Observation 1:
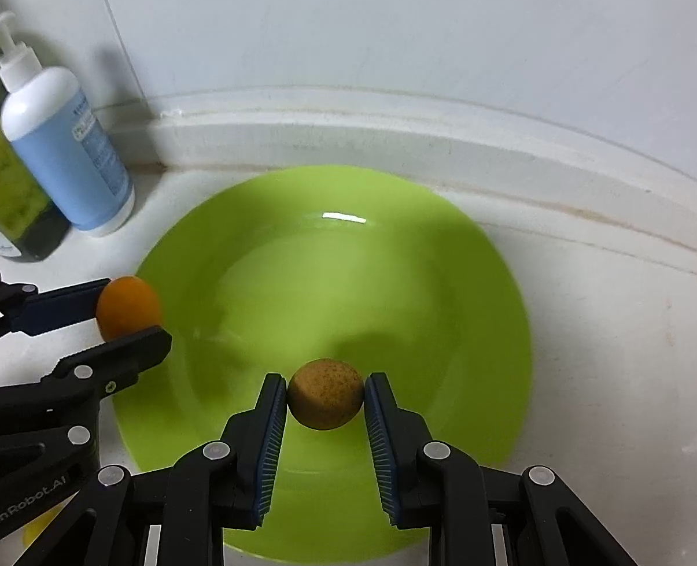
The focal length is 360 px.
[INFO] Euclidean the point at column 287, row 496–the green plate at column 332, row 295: 10.6 centimetres
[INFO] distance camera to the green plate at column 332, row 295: 19.3 centimetres
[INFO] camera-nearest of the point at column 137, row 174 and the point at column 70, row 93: The point at column 70, row 93
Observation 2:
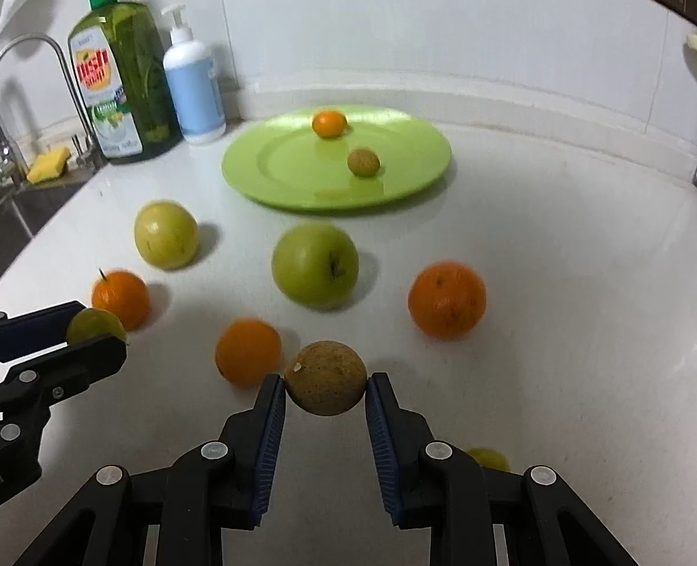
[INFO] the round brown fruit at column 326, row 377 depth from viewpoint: 11.2 centimetres
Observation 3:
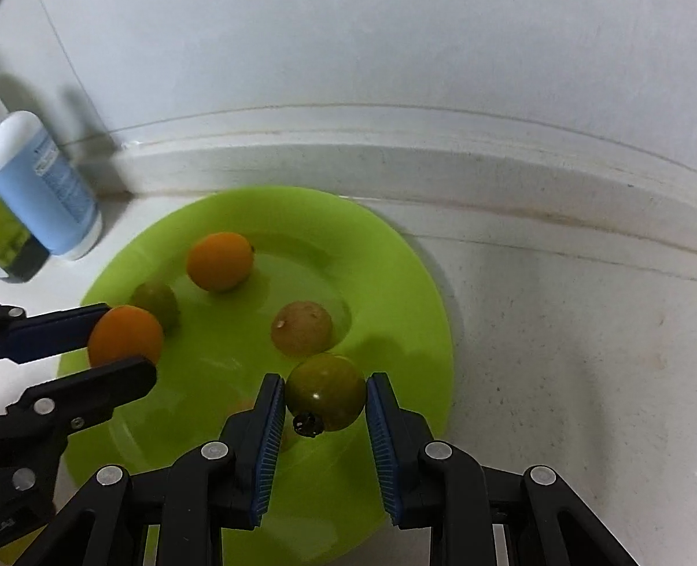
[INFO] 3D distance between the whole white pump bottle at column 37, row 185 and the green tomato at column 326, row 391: 24.2 centimetres
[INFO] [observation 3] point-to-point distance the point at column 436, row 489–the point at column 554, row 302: 15.1 centimetres
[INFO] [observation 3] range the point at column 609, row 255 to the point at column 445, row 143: 13.4 centimetres
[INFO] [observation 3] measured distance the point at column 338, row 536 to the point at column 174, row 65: 26.9 centimetres
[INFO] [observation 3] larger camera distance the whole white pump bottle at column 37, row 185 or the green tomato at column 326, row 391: The whole white pump bottle
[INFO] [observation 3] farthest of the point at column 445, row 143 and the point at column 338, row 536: The point at column 445, row 143
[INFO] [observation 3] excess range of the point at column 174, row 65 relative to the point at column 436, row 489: 10.8 centimetres
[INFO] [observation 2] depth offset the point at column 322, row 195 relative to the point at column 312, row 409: 16.4 centimetres
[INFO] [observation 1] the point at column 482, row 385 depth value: 15.6 centimetres
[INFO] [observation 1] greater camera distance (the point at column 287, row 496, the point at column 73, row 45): The point at column 73, row 45
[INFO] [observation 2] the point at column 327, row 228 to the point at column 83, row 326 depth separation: 7.2 centimetres
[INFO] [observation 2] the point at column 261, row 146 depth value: 34.7 centimetres
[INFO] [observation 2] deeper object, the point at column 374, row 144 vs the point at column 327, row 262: The point at column 374, row 144
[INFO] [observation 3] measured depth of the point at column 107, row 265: 19.8 centimetres
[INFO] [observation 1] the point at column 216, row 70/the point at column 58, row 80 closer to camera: The point at column 58, row 80
